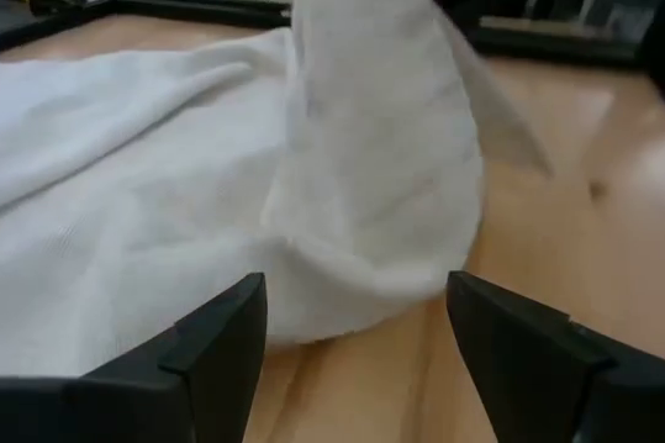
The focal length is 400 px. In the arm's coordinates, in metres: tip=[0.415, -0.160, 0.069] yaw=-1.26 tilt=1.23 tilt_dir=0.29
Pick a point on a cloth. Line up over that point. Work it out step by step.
Cloth: at (83, 194)
Where the gripper would land: (333, 418)
Gap right in the picture ≈ -0.157 m
Gap up in the picture ≈ 0.133 m
Picture right, in the arm's axes = (cos(yaw), sin(yaw)) = (cos(-1.26), sin(-1.26)) = (0.306, -0.952)
Picture up, in the arm's axes = (-sin(yaw), cos(yaw)) = (0.952, 0.306)
Move = gap right × picture right + gap up × picture up = -0.157 × (0.306, -0.952) + 0.133 × (0.952, 0.306) = (0.079, 0.190) m
Target = tip + move = (0.415, -0.160) + (0.079, 0.190) = (0.494, 0.030) m
Distance to move = √(0.079² + 0.190²) = 0.206 m
Lined up to begin with (within 0.02 m)? 0.206 ≥ 0.02, so no
